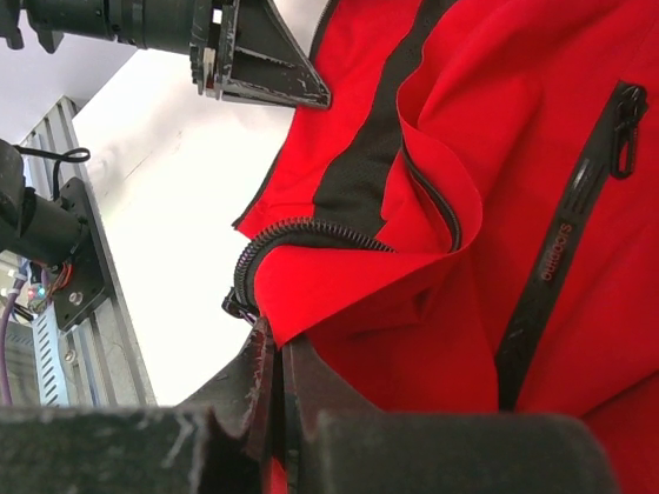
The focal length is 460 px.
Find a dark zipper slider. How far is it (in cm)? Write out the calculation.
Position in the image: (631, 107)
Opposite edges: (616, 178), (636, 86)
Size in pixels = √((636 − 616)² + (178 − 86)²) = 94 px
Real size ≈ 4.3 cm
Distance = focal length × real size ÷ size in pixels = 460 × 4.3 ÷ 94 = 21.0 cm
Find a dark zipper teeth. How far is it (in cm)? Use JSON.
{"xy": [451, 219], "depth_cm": 21.5}
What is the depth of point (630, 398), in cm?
17.9
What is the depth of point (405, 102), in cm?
25.2
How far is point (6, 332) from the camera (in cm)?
50.3
